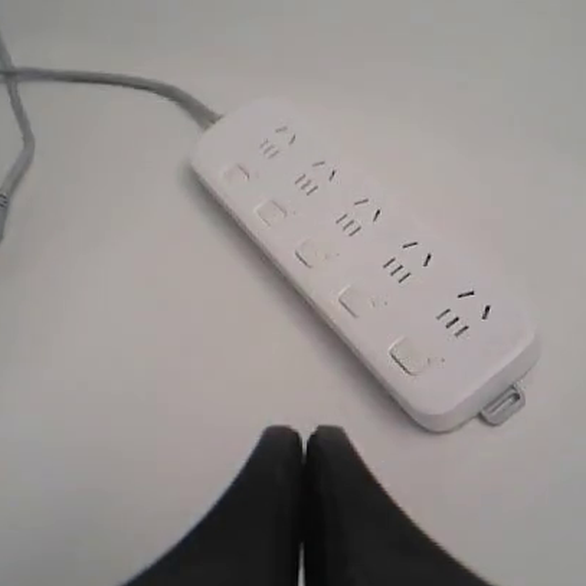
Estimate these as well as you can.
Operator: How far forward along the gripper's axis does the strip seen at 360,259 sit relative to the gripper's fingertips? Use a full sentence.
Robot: Along where the gripper points, the separation between its tips and the strip seen at 360,259 is 23.8 cm.
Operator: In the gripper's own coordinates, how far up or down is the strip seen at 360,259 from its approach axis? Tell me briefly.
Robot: Move the gripper 2.4 cm down.
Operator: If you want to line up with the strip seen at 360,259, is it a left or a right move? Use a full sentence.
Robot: For alignment with the strip seen at 360,259, the direction of travel is right.
